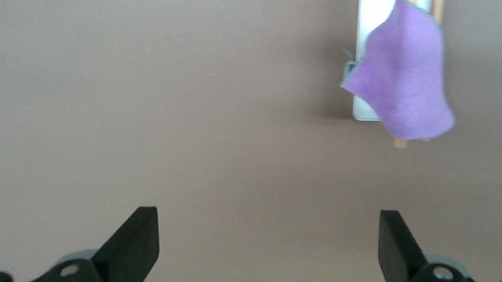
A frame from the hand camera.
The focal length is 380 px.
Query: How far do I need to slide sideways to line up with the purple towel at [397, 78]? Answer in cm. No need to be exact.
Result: Right 14 centimeters
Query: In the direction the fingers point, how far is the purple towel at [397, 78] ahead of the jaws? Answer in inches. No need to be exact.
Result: 12 inches
